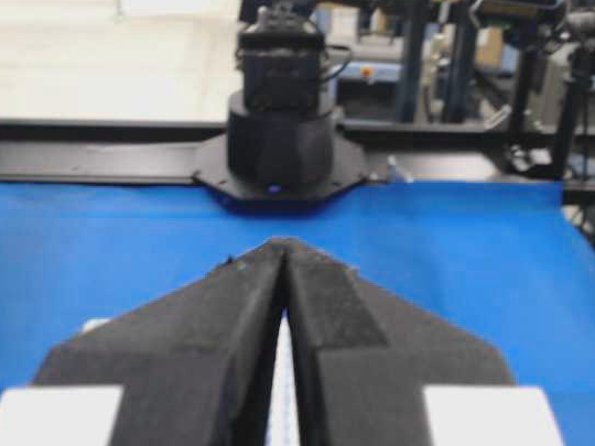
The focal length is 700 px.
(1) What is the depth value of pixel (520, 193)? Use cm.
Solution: approx. 79.1 centimeters
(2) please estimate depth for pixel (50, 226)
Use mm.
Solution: approx. 726 millimeters
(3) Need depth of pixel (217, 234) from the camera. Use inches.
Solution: approx. 28.4 inches
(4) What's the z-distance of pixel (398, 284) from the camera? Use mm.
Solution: approx. 648 millimeters
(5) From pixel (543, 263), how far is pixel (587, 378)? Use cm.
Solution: approx. 63.1 centimeters
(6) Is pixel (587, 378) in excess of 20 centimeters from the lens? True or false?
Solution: false
